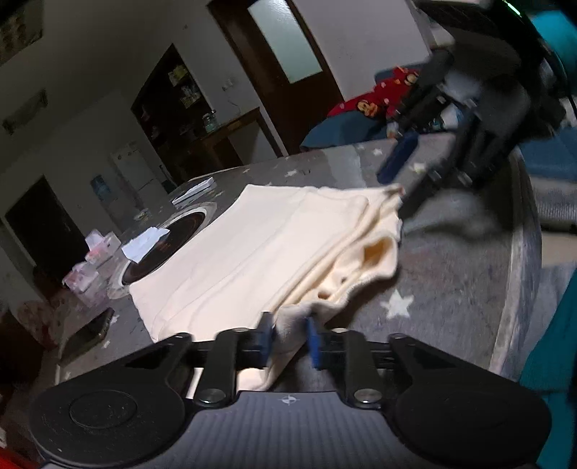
The camera's distance to the surface at (512, 192) comes out to 188 mm.
The surface at (452, 315) has a depth from the camera of 142 mm.
The camera is separated from the surface at (377, 136) by 1372 mm.
Along the camera's viewing axis, the surface at (152, 315) is 288 mm out.
The range from the camera to the surface at (194, 323) is 220 mm.
The camera's distance to the surface at (326, 82) comes out to 2031 mm.
Between the surface at (194, 323) and the surface at (452, 315), the distance is 202 mm.
In camera coordinates, the surface at (312, 143) has a depth of 1311 mm.
